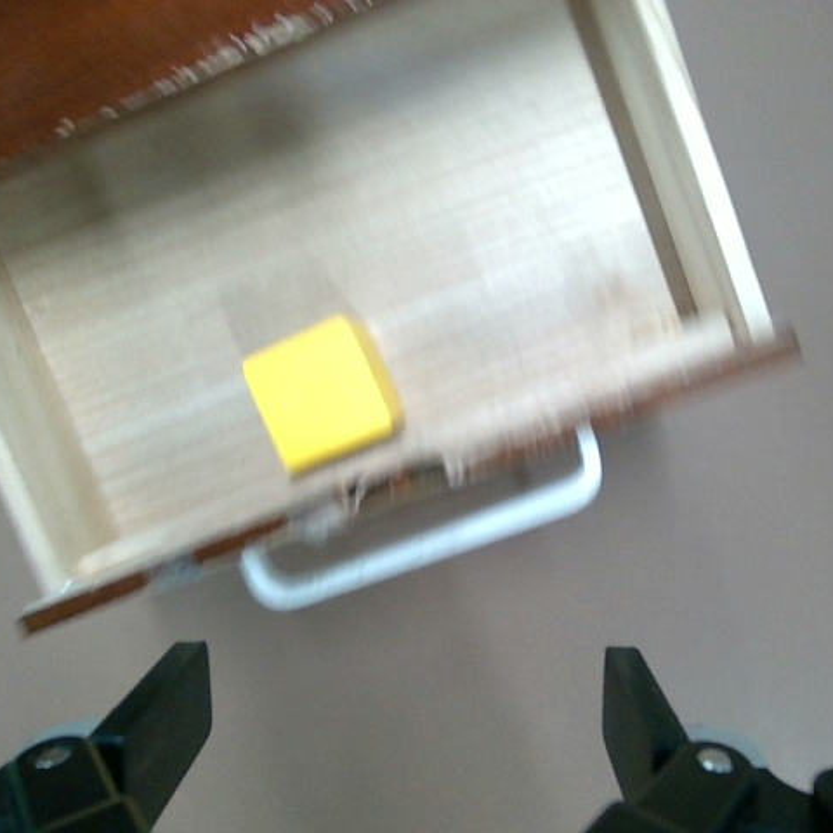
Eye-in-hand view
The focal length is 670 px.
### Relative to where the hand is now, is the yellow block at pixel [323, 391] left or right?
left

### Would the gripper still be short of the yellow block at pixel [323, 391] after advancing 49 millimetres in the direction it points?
yes

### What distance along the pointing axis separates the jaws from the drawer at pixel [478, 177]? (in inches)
6.5 inches

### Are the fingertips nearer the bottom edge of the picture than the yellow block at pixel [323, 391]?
yes

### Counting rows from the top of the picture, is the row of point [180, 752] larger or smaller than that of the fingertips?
larger

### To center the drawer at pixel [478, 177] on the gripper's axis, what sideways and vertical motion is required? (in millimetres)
22 millimetres to the right / 154 millimetres up

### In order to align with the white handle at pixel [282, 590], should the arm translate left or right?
left

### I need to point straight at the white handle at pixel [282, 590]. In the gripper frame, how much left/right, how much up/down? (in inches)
2.5 inches to the left / 1.2 inches down

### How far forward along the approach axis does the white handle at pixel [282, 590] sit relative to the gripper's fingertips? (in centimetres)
12.6 centimetres

